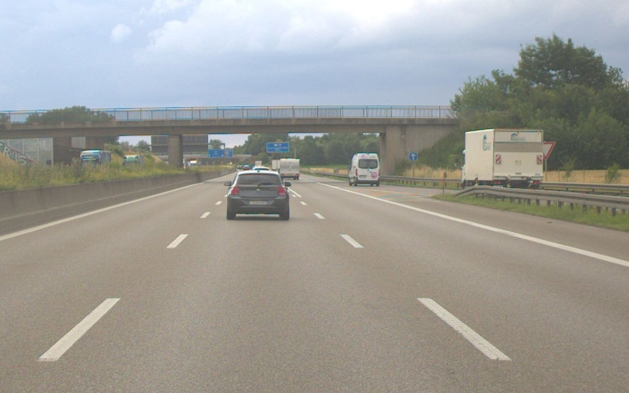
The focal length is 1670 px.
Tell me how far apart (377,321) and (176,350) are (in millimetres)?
3266

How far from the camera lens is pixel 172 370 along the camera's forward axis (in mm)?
12663

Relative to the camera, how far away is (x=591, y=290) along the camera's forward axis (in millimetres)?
20661

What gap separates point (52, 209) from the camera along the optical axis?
45.0 metres

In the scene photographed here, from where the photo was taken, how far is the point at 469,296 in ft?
65.2

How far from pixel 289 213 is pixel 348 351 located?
31.7 meters

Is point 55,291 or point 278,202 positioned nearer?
point 55,291

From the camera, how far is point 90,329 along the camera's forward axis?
15.4 m

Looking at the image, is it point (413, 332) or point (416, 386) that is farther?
point (413, 332)

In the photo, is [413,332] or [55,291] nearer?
[413,332]

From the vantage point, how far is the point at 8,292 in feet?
65.5

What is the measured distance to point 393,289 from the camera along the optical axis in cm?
2061

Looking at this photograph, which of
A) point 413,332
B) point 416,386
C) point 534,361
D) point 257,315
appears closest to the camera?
point 416,386

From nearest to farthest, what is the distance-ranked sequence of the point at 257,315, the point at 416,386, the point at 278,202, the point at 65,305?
1. the point at 416,386
2. the point at 257,315
3. the point at 65,305
4. the point at 278,202

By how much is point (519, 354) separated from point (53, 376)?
3959 millimetres

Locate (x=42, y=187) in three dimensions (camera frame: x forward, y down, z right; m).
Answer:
(44.86, -0.25, -7.36)

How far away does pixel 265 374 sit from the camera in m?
12.3

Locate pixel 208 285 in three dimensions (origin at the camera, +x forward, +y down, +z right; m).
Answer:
(21.33, 1.13, -1.36)

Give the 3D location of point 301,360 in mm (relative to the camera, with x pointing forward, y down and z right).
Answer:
(13135, 1287, -104)

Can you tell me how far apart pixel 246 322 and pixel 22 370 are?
163 inches

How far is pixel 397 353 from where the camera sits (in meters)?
13.8

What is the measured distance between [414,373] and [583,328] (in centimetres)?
406

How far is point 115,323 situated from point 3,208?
21.3 meters
